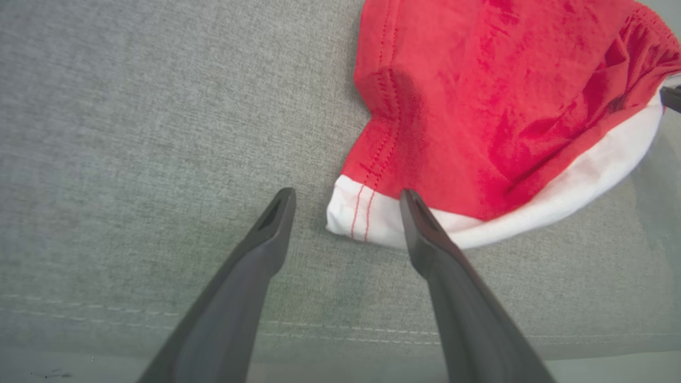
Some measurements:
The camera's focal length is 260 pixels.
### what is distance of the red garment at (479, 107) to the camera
14.6 cm

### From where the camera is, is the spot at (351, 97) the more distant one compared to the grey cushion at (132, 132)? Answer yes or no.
yes

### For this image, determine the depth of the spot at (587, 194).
12.1 cm

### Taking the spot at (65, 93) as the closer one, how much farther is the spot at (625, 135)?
5.2 cm

